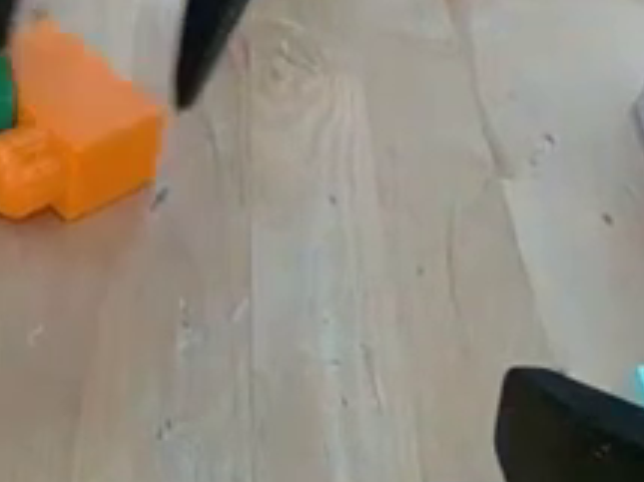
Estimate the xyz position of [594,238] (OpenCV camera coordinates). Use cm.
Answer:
(9.2, -0.1, 37.1)

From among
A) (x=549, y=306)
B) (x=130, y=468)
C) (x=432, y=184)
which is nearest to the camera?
(x=130, y=468)

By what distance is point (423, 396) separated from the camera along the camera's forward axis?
0.963 feet

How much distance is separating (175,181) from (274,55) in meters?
0.097

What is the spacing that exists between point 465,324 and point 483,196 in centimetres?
6.8

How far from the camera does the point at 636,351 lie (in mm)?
333

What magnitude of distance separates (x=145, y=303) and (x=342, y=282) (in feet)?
0.217

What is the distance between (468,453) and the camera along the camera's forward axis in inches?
11.18

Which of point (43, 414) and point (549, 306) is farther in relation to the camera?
point (549, 306)

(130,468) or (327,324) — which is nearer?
(130,468)

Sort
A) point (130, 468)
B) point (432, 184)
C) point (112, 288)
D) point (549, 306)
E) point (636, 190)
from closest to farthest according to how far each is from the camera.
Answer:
point (130, 468)
point (112, 288)
point (549, 306)
point (432, 184)
point (636, 190)

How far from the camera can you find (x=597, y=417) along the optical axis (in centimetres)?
9.7

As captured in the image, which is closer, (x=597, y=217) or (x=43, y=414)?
(x=43, y=414)

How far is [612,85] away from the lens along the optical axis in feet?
1.483

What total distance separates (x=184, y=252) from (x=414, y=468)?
9.5cm

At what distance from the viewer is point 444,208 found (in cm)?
36.0

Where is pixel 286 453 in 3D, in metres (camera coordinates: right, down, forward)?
(-0.011, 0.057, 0.265)

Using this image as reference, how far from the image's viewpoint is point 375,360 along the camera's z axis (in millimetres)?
299

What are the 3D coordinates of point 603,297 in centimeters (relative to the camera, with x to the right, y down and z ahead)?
(8.9, 1.9, 34.8)

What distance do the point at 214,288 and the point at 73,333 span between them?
4.9 cm

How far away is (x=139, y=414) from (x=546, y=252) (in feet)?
0.535

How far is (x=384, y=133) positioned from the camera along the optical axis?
15.14 inches

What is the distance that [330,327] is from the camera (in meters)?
0.303
